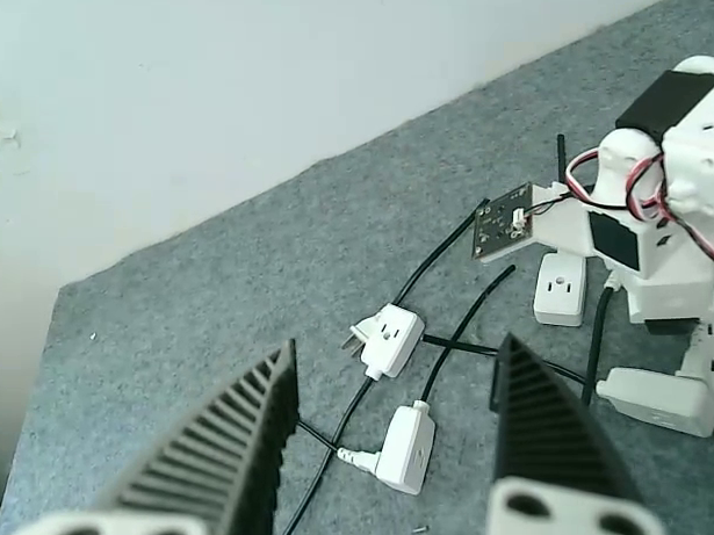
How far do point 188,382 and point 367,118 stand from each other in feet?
1.045

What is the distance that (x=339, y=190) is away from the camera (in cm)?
54.7

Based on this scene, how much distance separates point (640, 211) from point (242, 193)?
0.457m

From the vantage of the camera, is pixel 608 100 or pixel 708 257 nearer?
pixel 708 257

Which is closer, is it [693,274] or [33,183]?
[693,274]

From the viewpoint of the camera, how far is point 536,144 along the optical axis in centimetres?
46.7

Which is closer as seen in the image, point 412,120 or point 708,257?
point 708,257

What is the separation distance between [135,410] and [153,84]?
305 mm

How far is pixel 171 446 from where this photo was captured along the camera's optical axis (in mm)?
90

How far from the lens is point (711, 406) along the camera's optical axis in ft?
0.917

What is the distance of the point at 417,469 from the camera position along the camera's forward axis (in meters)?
0.333

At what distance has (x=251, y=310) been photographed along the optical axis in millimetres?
503

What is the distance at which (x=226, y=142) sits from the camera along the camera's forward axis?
545mm

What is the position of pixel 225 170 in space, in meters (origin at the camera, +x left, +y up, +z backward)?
(0.143, 0.107, -0.571)

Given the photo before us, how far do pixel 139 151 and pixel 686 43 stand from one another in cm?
52.2

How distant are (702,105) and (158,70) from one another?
43.4 centimetres

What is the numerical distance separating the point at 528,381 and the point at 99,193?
22.28 inches

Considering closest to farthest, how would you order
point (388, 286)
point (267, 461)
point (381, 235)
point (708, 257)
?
point (267, 461) → point (708, 257) → point (388, 286) → point (381, 235)

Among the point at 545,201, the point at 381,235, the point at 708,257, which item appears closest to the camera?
the point at 708,257

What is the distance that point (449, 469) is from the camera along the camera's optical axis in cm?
34.0

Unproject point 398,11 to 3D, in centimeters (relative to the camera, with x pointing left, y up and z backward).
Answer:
(-3.8, 23.1, -47.2)

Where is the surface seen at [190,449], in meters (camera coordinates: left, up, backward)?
(0.028, -0.031, -0.090)

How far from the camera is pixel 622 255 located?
0.246 m
